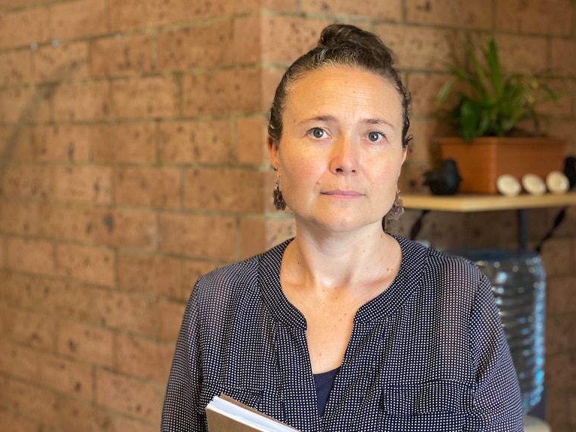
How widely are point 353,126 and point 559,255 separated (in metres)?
1.50

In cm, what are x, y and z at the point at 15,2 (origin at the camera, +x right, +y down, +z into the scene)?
(-92, -72, 270)

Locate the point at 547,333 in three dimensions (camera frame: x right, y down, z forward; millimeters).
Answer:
(830, 377, 2567)

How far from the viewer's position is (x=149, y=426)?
2322 mm

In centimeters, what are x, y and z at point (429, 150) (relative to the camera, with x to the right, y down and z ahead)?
(39, -18, 222)

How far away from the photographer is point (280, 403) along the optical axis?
1286 millimetres

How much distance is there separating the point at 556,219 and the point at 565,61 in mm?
499

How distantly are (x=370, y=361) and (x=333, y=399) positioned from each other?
0.28 feet

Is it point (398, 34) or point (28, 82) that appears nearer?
point (398, 34)

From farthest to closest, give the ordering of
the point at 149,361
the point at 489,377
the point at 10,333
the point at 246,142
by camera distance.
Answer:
the point at 10,333, the point at 149,361, the point at 246,142, the point at 489,377

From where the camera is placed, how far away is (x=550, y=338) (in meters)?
2.57

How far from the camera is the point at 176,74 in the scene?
2129 millimetres

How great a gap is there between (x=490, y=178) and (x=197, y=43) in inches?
32.8

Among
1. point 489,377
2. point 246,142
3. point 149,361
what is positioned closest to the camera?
point 489,377

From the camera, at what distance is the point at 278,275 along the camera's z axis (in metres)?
1.45

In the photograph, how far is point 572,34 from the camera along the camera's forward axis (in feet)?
8.29

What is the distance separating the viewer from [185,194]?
2.15 meters

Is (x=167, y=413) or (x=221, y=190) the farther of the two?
(x=221, y=190)

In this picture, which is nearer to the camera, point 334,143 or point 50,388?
point 334,143

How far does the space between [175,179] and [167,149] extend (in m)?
0.09

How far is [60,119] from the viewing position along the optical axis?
8.47ft

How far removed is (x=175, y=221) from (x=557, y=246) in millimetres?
1225

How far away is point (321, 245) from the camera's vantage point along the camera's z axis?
1383 millimetres
